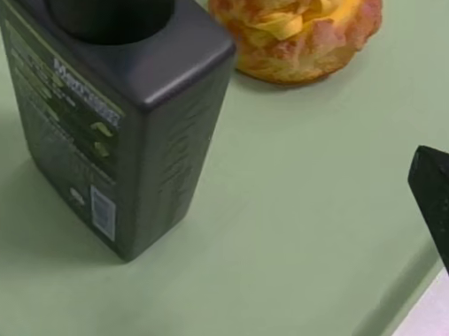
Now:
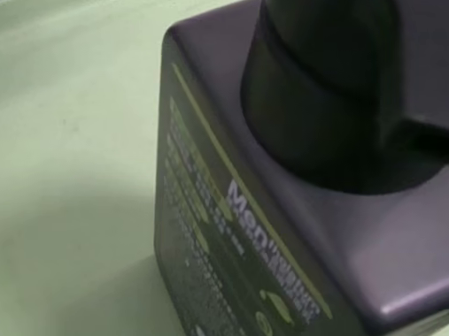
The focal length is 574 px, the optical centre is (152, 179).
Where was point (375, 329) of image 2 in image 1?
[146, 110]
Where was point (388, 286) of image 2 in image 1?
[149, 86]
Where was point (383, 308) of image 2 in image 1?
[148, 99]
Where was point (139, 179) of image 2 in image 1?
[5, 106]
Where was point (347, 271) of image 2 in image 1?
[125, 85]
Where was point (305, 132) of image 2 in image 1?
[83, 12]
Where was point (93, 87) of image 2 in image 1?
out of view
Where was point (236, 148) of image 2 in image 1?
[51, 36]
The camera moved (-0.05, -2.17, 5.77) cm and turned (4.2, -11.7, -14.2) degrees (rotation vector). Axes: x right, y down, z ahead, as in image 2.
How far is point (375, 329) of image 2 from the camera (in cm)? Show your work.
Match in image 1: (146, 110)
Lens distortion: small
Corrected for the turn = (146, 110) rotated by (-4.2, 11.7, 14.2) degrees = (275, 166)
Shift in y = 166 - 329 = -163 px
Pixels from centre = 166 - 179 = -13 px
Depth = (focal length * move down - pixels from centre * move ahead) / shift = (574 * (-2.17) - (-13) * 5.77) / (-163) = (-1245.58 - (-75.01)) / (-163) = -1170.57 / (-163) = 7.2 cm
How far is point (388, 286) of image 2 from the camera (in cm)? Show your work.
Match in image 1: (149, 86)
Lens distortion: small
Corrected for the turn = (149, 86) rotated by (-4.2, 11.7, 14.2) degrees = (284, 144)
Shift in y = 144 - 286 = -142 px
Pixels from centre = 144 - 179 = -35 px
Depth = (focal length * move down - pixels from centre * move ahead) / shift = (574 * (-2.17) - (-35) * 5.77) / (-142) = (-1245.58 - (-201.95)) / (-142) = -1043.63 / (-142) = 7.3 cm
